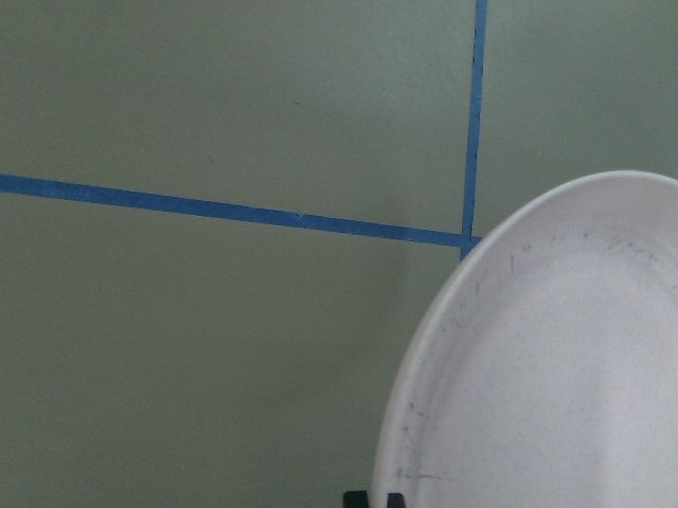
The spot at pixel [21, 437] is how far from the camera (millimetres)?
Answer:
273
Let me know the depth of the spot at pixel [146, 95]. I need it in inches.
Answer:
12
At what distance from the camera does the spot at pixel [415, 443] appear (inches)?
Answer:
7
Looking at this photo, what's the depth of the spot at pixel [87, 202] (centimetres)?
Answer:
29
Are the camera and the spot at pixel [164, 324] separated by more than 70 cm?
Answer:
No.
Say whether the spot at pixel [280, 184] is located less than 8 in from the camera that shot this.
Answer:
No.
